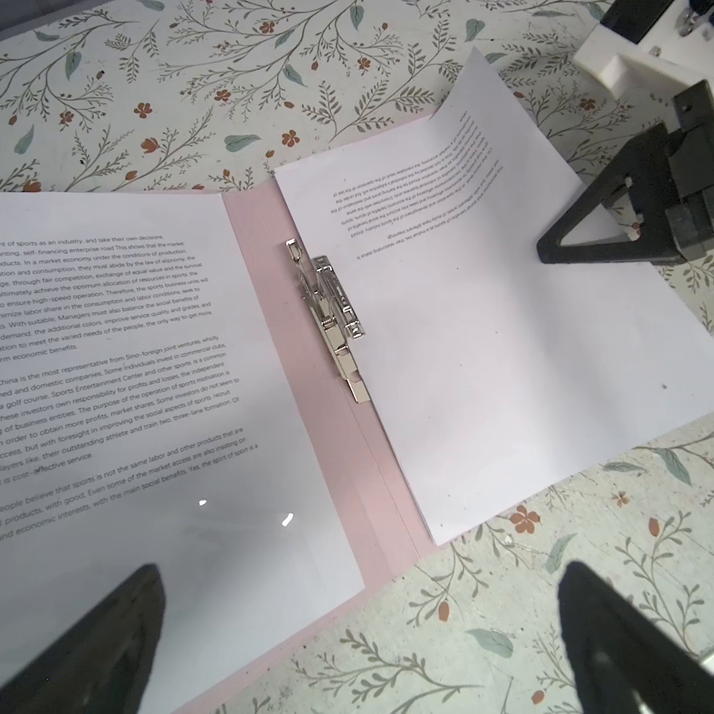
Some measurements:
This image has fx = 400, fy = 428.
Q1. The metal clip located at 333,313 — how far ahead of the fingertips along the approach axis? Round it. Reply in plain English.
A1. For the fingertips to be even with the metal clip located at 333,313, the arm must advance 9 in.

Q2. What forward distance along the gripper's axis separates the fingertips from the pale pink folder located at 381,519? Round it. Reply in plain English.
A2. Looking down the gripper's axis, the fingertips are behind the pale pink folder located at 381,519 by 5 in.

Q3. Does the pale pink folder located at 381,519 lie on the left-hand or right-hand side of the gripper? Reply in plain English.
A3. Relative to my fingers, the pale pink folder located at 381,519 is on my right.

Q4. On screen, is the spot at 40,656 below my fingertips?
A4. Yep.

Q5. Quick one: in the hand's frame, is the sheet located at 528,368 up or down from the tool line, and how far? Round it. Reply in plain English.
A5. The up/down offset of the sheet located at 528,368 from the tool axis, in the gripper frame, is 2 in down.

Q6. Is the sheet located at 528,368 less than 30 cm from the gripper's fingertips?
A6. Yep.

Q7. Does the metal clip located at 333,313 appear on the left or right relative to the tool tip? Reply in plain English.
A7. Compared with the jaws, the metal clip located at 333,313 is off to the left.

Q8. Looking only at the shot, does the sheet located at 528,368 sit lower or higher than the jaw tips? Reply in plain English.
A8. In the shot, the sheet located at 528,368 appears higher than the jaw tips.

